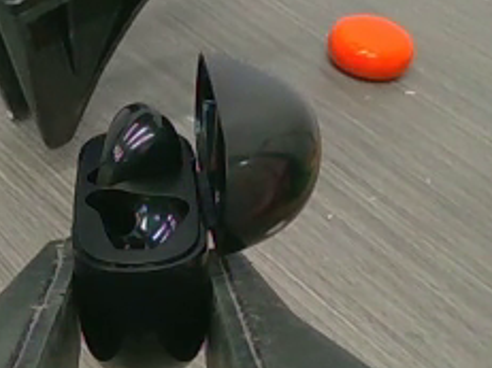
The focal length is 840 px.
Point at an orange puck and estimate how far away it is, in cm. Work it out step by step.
Position in the image: (367, 45)
Edge pixels: (329, 47), (414, 47)
Size in the image = 414 - 329 = 85 px
Physical size ~ 4.8 cm
Distance from the camera = focal length * physical size / size in the image = 840 * 4.8 / 85 = 47.4 cm
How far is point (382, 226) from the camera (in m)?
0.390
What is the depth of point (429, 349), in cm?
33.7
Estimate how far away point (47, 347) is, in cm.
10.2
